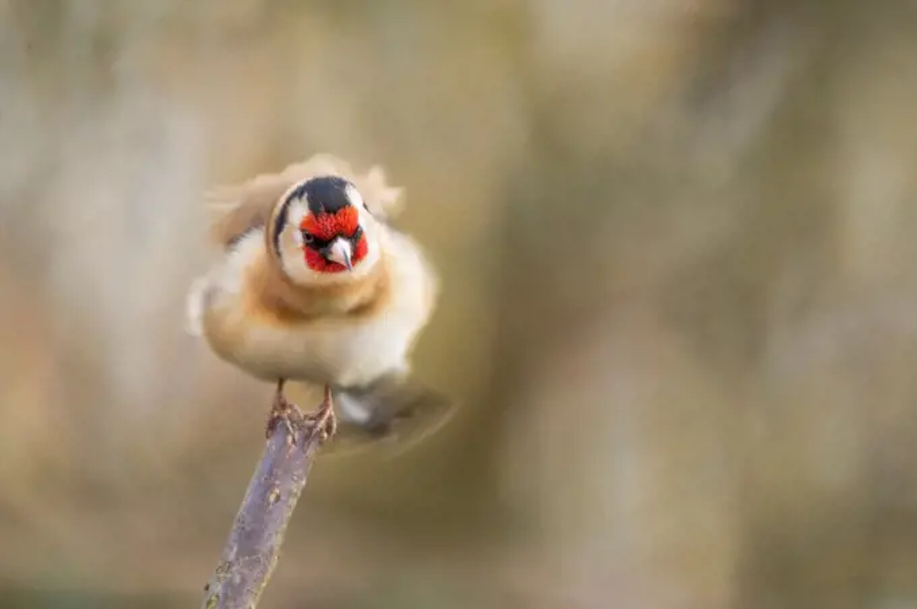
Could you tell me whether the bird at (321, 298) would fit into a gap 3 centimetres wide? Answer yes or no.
No

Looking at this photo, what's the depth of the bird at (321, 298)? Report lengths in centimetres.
Approximately 32 centimetres

